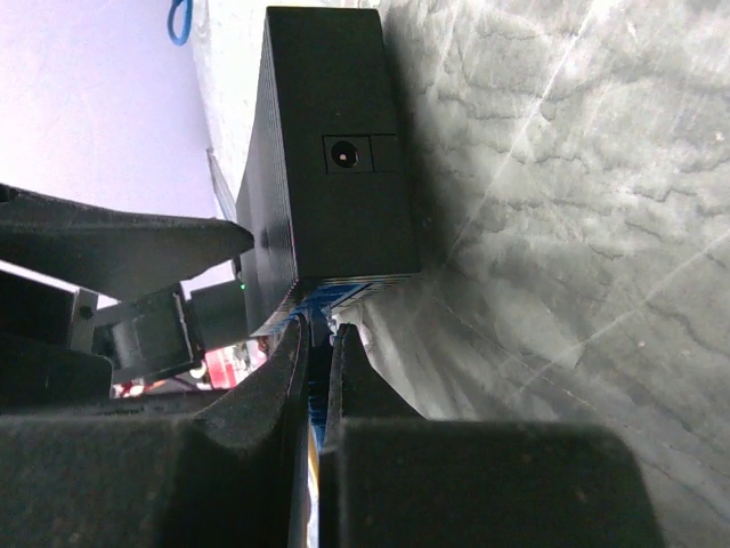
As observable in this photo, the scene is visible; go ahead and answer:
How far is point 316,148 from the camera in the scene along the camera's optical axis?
11.0 centimetres

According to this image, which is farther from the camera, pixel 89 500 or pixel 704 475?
pixel 704 475

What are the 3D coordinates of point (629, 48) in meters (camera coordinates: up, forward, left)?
(0.029, 0.065, -0.034)

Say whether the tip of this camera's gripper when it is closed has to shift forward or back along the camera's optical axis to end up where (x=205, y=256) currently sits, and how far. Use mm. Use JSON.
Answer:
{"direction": "forward", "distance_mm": 32}

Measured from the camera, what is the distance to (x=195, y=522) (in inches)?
1.37

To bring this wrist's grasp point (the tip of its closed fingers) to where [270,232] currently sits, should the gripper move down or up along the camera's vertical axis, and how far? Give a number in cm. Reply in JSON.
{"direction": "up", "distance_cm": 3.0}

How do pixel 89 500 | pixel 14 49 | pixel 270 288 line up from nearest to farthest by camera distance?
pixel 89 500 < pixel 270 288 < pixel 14 49

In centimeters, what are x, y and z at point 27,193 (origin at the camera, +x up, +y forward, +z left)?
(2.7, 16.0, 11.3)

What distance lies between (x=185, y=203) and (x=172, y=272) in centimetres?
56.2

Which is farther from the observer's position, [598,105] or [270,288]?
[270,288]

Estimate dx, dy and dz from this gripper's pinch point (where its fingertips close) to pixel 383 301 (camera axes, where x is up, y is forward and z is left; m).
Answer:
(0.008, 0.028, -0.018)

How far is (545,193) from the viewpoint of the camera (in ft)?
0.284

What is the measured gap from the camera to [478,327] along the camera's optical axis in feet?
0.391

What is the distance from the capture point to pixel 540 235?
0.297 feet

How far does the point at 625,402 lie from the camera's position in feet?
0.267

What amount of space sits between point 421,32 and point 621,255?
6.7 centimetres

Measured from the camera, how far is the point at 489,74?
0.302ft

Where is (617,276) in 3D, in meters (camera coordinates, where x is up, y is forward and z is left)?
(0.000, 0.077, -0.038)

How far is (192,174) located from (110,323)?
0.331 meters

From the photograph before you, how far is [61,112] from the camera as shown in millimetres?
574

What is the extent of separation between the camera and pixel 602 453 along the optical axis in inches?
1.28

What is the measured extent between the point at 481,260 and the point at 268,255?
6.4cm

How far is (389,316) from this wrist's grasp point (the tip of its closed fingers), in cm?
3.2

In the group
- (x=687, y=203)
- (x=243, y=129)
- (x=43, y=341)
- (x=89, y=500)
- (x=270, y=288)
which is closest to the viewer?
(x=89, y=500)

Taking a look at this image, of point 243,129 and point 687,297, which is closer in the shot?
point 687,297

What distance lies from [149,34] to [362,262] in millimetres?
593

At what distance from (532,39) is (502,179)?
26mm
